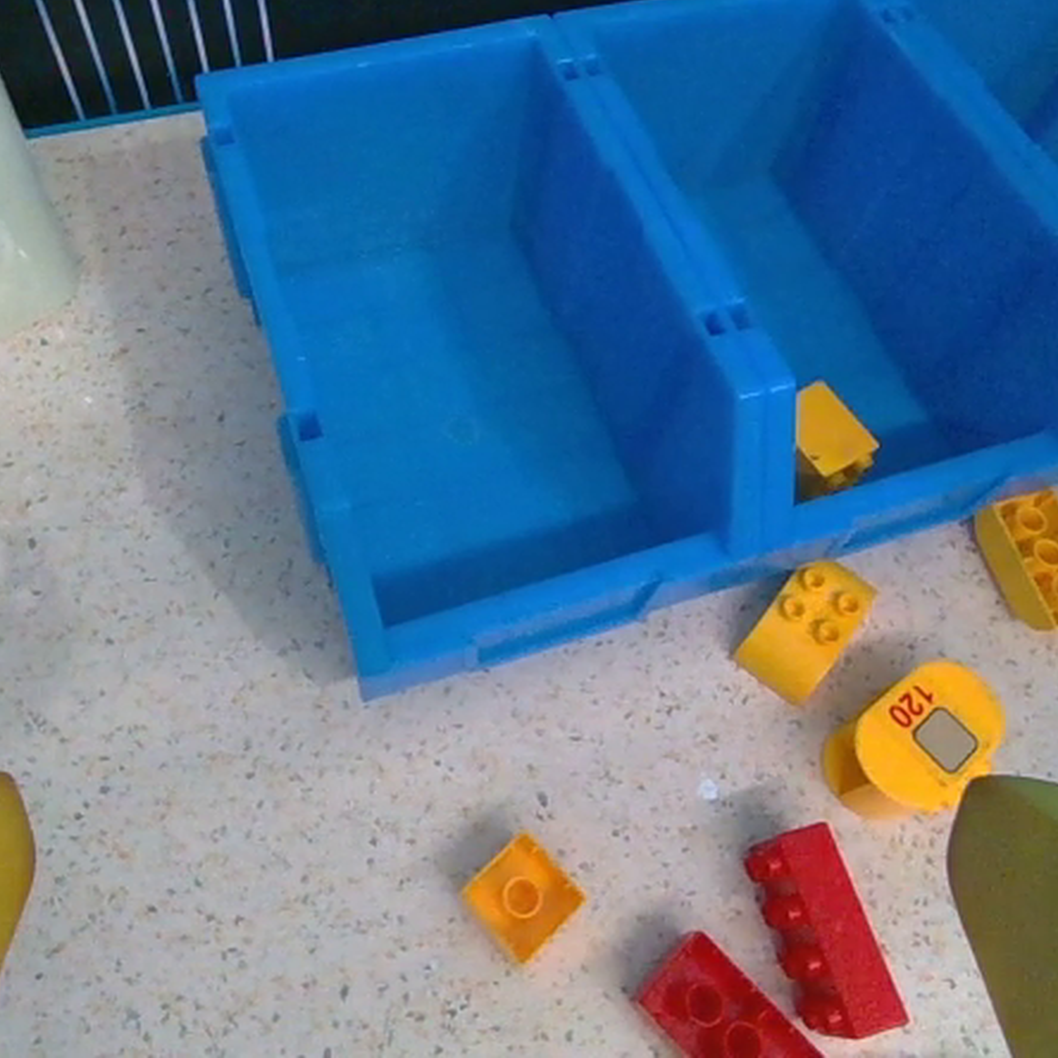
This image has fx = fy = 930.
- Would a finger opening of 0.02 m be too small for the orange square lego located at <523, 897>? Write 1 for yes and 0 for no.
= 1
- To get to the blue tray located at <554, 258>, does the orange square lego located at <523, 897> need to travel up or down in the frame?
= up
